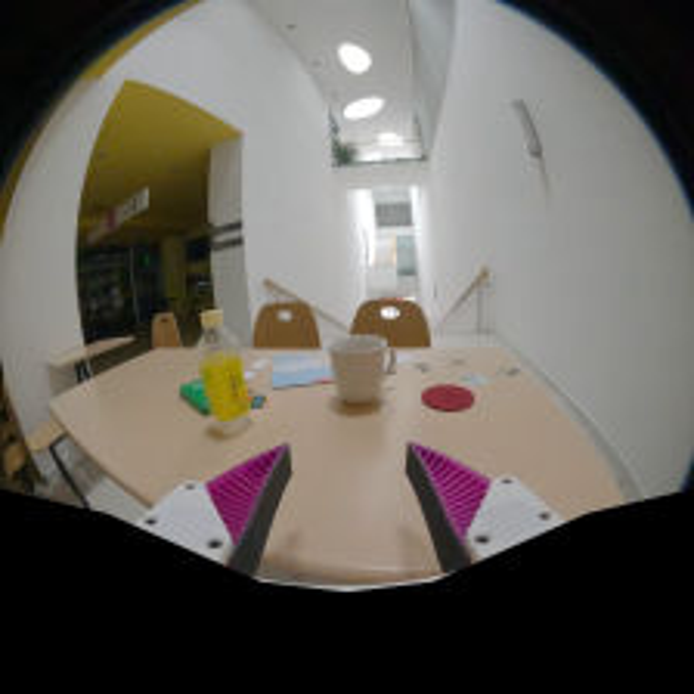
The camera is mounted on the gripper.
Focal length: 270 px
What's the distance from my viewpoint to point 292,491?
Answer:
The camera is 24.3 cm from point 292,491.
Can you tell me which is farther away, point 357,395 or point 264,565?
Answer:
Point 357,395 is more distant.
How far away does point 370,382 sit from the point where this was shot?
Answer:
It's about 40.9 cm away.
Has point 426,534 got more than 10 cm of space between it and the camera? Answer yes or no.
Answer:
Yes.
